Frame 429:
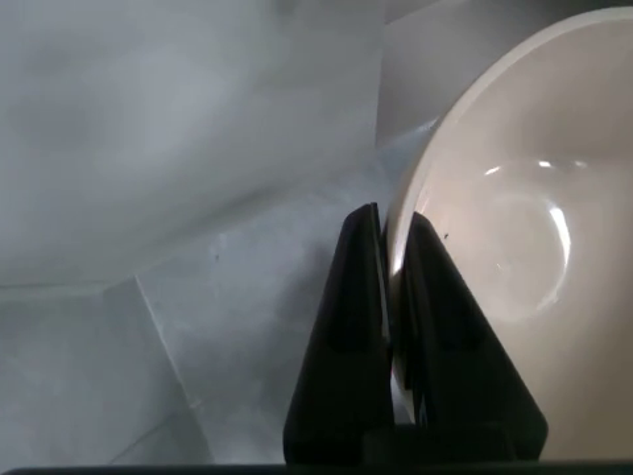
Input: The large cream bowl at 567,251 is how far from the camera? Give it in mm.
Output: About 157 millimeters
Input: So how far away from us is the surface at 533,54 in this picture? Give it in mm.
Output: About 107 millimeters
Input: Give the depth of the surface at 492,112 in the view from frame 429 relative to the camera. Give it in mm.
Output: About 128 millimeters
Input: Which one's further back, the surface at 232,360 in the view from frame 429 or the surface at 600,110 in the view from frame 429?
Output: The surface at 232,360 in the view from frame 429
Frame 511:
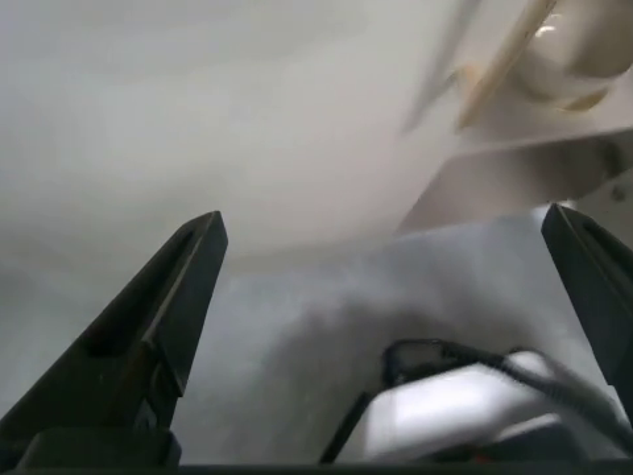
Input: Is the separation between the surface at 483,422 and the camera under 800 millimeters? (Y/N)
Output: Y
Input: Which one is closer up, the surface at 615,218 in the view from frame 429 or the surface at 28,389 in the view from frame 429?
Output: The surface at 615,218 in the view from frame 429
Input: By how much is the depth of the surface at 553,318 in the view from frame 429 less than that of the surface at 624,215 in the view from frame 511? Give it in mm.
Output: 485 millimeters
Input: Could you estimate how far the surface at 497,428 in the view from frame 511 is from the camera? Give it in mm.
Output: About 527 millimeters
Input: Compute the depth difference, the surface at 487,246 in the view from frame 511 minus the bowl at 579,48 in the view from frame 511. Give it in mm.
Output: About 344 millimeters
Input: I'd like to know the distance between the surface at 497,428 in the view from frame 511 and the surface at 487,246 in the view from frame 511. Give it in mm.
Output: About 402 millimeters
